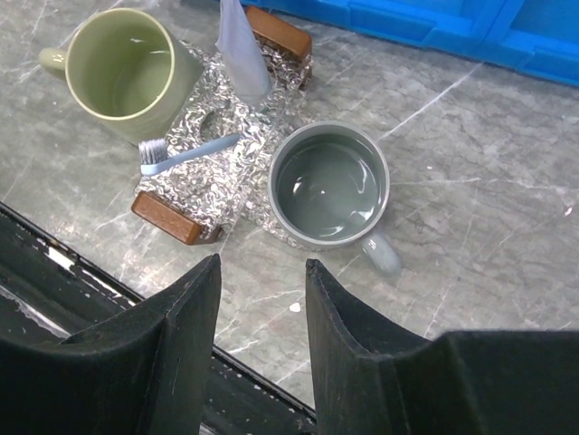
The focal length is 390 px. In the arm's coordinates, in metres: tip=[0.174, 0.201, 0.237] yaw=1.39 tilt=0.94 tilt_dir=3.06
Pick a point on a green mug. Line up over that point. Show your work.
Green mug: pixel (128, 70)
Spot straight below the gripper: (302, 250)
Offset right in the picture ≈ -0.165 m
Offset up in the picture ≈ 0.173 m
Picture right, in the arm's axes = (cos(yaw), sin(yaw)) = (cos(1.39), sin(1.39)) = (0.180, 0.984)
Picture up, in the arm's axes = (-sin(yaw), cos(yaw)) = (-0.984, 0.180)
Move = offset right · picture right + offset up · picture up = -0.165 · (0.180, 0.984) + 0.173 · (-0.984, 0.180) = (-0.200, -0.131) m
New position = tip + move = (0.174, 0.201) + (-0.200, -0.131) = (-0.026, 0.070) m
Distance to move = √((-0.200)² + (-0.131)²) = 0.239 m
Lined up already (within 0.02 m)? 0.239 ≥ 0.02, so no
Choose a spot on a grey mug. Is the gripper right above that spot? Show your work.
Grey mug: pixel (328, 169)
Spot straight below the gripper: (302, 250)
Offset right in the picture ≈ 0.025 m
Offset up in the picture ≈ 0.074 m
Picture right, in the arm's axes = (cos(yaw), sin(yaw)) = (cos(1.39), sin(1.39)) = (0.180, 0.984)
Picture up, in the arm's axes = (-sin(yaw), cos(yaw)) = (-0.984, 0.180)
Move = offset right · picture right + offset up · picture up = 0.025 · (0.180, 0.984) + 0.074 · (-0.984, 0.180) = (-0.068, 0.038) m
New position = tip + move = (0.174, 0.201) + (-0.068, 0.038) = (0.106, 0.239) m
Distance to move = √((-0.068)² + 0.038²) = 0.078 m
Lined up (within 0.02 m)? 0.078 ≥ 0.02, so no
